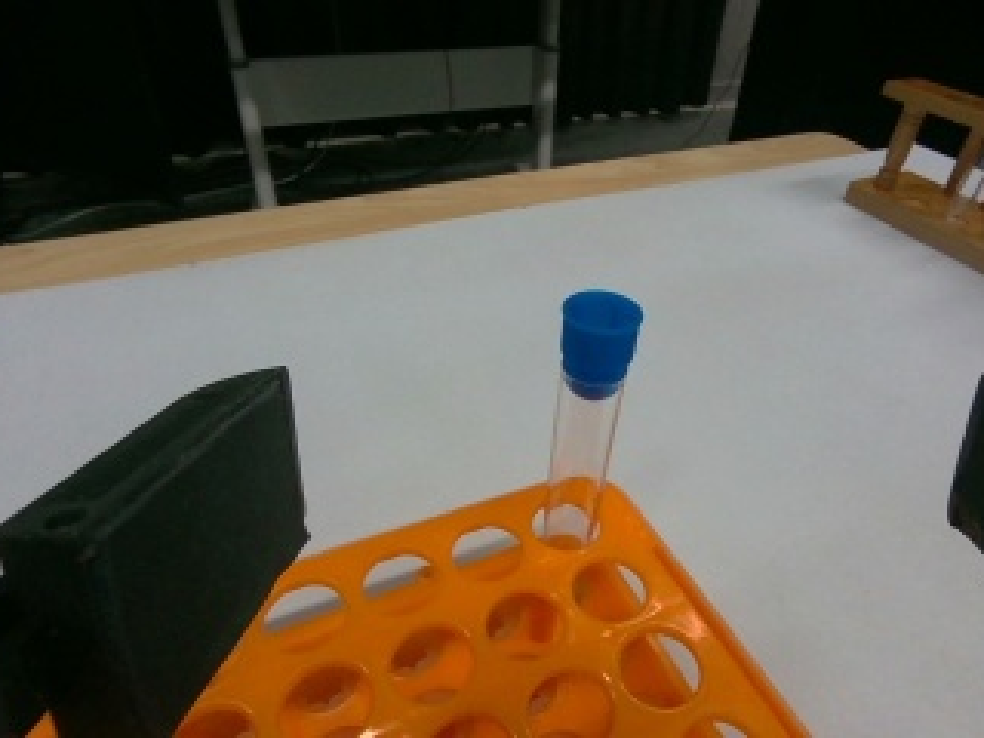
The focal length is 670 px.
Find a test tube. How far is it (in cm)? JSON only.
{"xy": [601, 315], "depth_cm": 13.9}
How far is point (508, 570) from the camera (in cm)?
16.8
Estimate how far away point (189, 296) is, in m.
0.333
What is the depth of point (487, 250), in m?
0.394
